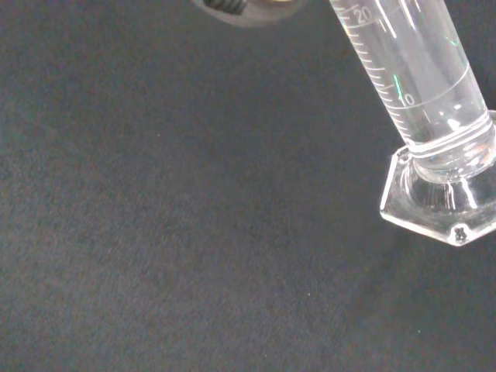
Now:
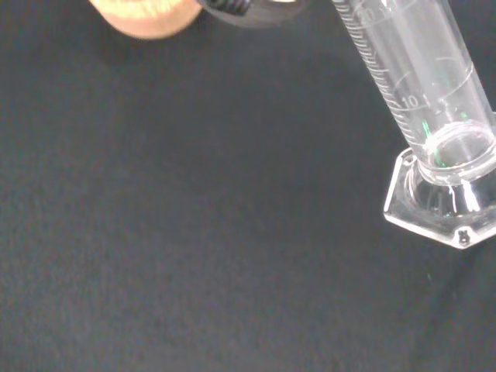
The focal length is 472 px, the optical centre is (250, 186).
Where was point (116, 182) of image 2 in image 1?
[35, 64]
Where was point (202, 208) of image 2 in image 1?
[145, 109]
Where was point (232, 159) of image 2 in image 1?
[186, 52]
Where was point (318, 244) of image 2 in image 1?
[278, 164]
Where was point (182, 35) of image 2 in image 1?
out of view
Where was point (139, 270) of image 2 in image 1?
[61, 176]
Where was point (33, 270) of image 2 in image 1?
out of view
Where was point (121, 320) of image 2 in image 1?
[36, 234]
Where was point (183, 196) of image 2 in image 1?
[122, 91]
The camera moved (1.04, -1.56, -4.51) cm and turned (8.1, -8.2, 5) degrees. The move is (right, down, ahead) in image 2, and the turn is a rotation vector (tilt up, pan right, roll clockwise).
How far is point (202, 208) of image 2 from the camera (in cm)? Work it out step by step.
Same point in image 1: (145, 109)
Lens distortion: small
Corrected for the turn = (145, 109) rotated by (-8.1, 8.2, -5) degrees = (212, 184)
Shift in y = 184 - 208 = -24 px
Pixels from centre = 184 - 186 = -2 px
Depth = (focal length * move down - pixels from centre * move ahead) / shift = (472 * (-1.56) - (-2) * (-4.51)) / (-24) = (-736.32 - 9.02) / (-24) = -745.34 / (-24) = 31.1 cm
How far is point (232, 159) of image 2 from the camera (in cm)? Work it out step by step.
Same point in image 1: (186, 52)
Lens distortion: small
Corrected for the turn = (186, 52) rotated by (-8.1, 8.2, -5) degrees = (247, 126)
Shift in y = 126 - 159 = -33 px
Pixels from centre = 126 - 186 = -60 px
Depth = (focal length * move down - pixels from centre * move ahead) / shift = (472 * (-1.56) - (-60) * (-4.51)) / (-33) = (-736.32 - 270.6) / (-33) = -1006.92 / (-33) = 30.5 cm
